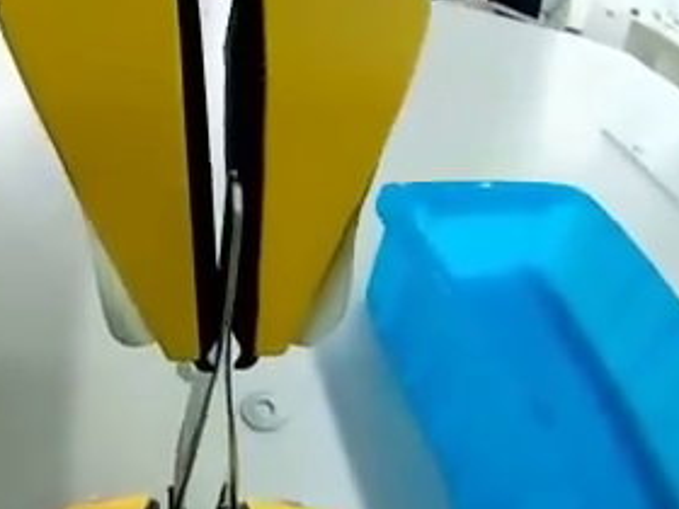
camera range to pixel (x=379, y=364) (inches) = 8
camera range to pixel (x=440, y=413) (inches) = 6
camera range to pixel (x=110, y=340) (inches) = 7
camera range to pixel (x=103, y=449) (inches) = 6
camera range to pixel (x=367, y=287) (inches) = 8
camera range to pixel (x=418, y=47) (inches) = 2
